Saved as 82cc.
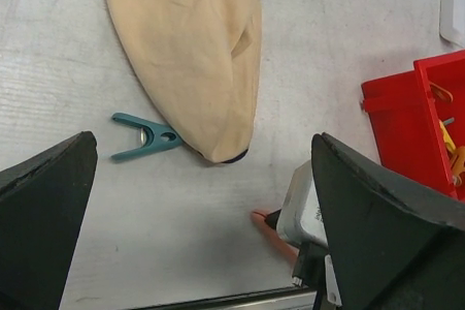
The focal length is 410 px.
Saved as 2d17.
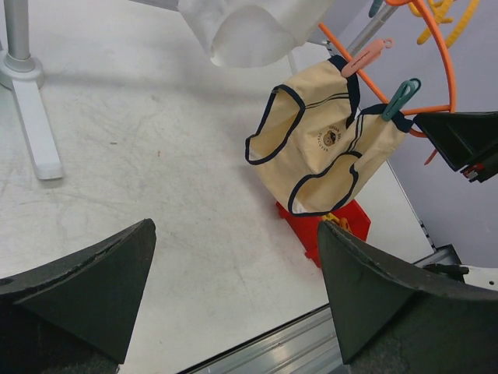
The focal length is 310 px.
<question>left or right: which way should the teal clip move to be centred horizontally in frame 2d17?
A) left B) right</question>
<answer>A)</answer>
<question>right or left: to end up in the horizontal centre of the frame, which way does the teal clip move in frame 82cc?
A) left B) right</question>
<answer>B)</answer>
